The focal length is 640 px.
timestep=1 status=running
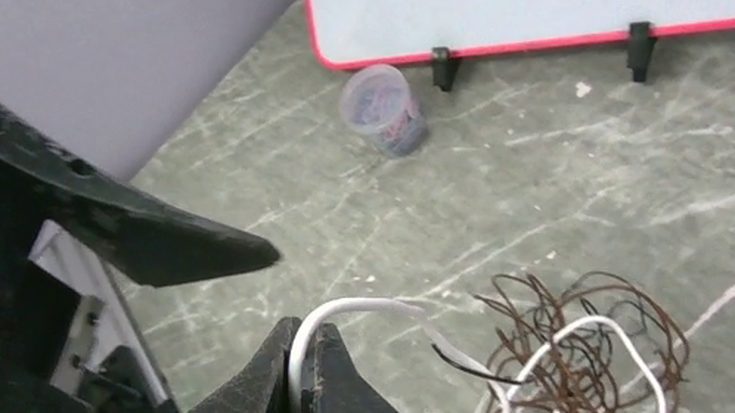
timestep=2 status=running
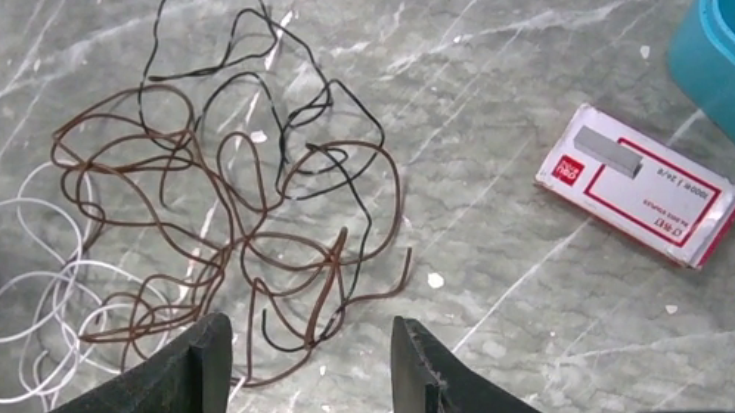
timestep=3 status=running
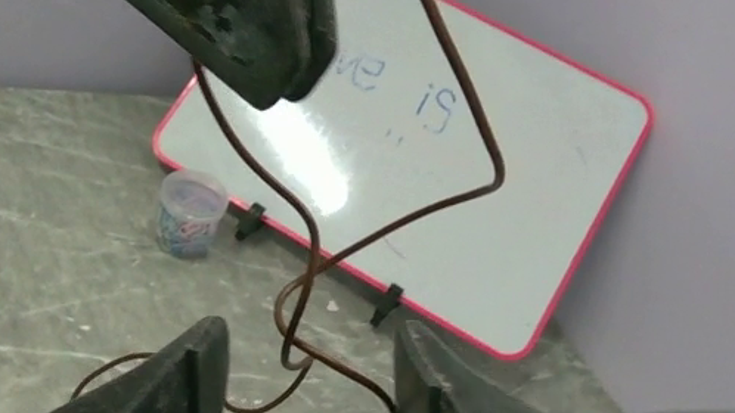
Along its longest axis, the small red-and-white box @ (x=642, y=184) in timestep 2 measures 0.072 metres.
